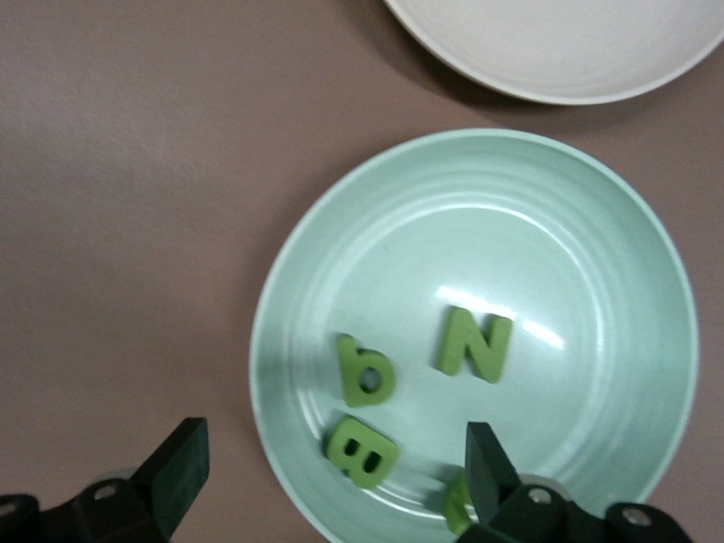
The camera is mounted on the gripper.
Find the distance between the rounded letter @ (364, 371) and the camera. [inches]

8 inches

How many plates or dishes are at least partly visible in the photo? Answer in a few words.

Two dishes

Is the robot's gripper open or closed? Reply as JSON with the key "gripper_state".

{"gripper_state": "open"}

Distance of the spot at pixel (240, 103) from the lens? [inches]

8 inches

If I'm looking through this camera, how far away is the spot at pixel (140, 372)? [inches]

8 inches

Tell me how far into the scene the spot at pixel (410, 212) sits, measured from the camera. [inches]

8 inches

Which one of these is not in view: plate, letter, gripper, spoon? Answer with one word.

Spoon

